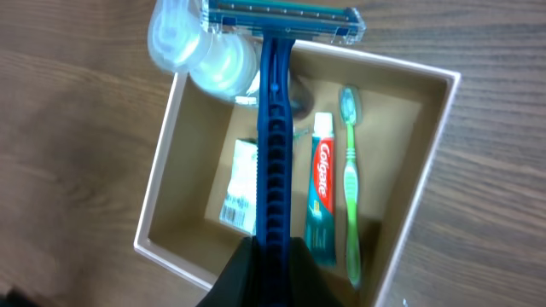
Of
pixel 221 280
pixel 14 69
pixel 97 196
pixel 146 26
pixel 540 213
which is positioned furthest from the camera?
pixel 14 69

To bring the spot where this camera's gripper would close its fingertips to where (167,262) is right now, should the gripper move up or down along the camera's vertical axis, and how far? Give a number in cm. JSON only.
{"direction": "down", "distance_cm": 5.3}

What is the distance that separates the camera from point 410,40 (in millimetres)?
252

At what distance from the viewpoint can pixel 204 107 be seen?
256mm

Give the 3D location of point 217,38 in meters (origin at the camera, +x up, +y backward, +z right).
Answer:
(0.066, -0.161, -0.031)

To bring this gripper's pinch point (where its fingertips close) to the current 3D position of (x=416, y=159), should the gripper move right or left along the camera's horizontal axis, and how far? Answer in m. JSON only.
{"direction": "right", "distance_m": 0.101}

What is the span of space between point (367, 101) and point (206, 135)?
0.158 meters

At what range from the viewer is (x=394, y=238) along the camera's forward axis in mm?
174

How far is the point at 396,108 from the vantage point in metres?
0.253

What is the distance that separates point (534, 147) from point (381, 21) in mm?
166

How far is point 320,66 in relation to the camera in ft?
0.720

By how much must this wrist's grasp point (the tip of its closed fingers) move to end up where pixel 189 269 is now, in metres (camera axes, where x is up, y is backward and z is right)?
(-0.057, -0.123, -0.064)

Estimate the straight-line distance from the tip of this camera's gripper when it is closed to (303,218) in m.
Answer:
0.193

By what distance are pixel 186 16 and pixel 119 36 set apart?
0.959ft

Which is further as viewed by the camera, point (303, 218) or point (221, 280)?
point (303, 218)

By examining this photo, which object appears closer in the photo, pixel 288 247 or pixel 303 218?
pixel 288 247

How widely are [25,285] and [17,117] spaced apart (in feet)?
0.856

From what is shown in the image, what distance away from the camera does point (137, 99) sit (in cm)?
35.2

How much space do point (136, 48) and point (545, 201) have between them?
1.474ft

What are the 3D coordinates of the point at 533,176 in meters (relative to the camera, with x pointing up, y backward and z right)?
(-0.019, -0.223, 0.214)

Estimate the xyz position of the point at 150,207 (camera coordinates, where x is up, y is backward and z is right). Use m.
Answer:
(-0.046, -0.227, -0.099)

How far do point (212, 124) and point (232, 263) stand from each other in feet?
0.713

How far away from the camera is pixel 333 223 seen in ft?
0.872

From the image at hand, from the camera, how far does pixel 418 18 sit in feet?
0.818

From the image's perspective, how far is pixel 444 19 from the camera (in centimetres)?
24.3

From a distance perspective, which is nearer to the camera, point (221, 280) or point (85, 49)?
point (221, 280)

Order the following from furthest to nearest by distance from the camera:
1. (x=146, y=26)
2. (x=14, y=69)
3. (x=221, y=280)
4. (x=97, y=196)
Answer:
(x=14, y=69) > (x=97, y=196) > (x=146, y=26) > (x=221, y=280)
